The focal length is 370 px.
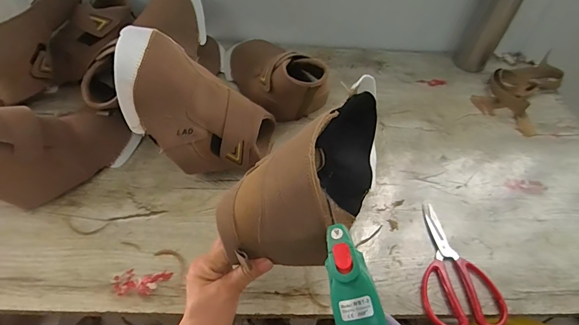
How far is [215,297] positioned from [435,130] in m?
0.547

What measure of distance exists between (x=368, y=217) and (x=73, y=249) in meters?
0.425

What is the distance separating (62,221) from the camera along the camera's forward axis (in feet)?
1.739

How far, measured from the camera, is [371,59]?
86.7 cm

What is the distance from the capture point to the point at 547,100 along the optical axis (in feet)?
2.642

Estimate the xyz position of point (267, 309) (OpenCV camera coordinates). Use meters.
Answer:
(-0.028, 0.191, 0.479)

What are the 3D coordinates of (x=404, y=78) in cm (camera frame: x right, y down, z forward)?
(25.9, -18.9, 83.3)

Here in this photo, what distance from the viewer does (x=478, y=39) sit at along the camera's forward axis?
0.826 metres

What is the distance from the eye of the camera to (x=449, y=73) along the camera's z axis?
2.850 ft

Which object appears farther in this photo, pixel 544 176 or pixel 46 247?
pixel 544 176

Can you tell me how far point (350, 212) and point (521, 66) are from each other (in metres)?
0.691

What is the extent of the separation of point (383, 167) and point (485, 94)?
344mm

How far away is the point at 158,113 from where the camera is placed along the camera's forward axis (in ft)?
1.670

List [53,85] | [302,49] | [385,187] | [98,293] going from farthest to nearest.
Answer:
[302,49], [53,85], [385,187], [98,293]

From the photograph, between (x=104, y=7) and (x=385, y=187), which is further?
(x=104, y=7)

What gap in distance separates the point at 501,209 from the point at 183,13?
0.640m

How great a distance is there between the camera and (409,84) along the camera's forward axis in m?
0.821

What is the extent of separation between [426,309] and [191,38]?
577 millimetres

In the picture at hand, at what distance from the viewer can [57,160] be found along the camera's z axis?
0.541 metres

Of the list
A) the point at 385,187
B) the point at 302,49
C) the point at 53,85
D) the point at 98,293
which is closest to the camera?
the point at 98,293

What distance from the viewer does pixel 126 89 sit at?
17.83 inches

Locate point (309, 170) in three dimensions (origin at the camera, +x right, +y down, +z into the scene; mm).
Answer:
(17, 7, 323)

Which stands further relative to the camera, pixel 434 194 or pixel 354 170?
pixel 434 194
